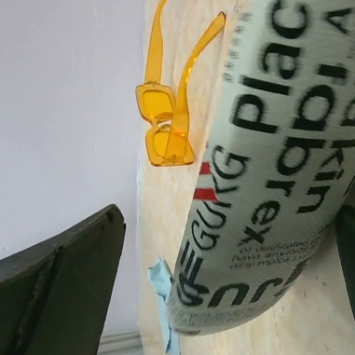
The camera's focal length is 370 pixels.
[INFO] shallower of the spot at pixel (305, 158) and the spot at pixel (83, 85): The spot at pixel (305, 158)
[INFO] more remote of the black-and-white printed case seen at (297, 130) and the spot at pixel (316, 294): The spot at pixel (316, 294)
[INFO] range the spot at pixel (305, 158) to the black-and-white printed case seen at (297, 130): 1.2 centimeters
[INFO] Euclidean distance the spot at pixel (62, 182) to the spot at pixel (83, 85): 18.9 centimeters
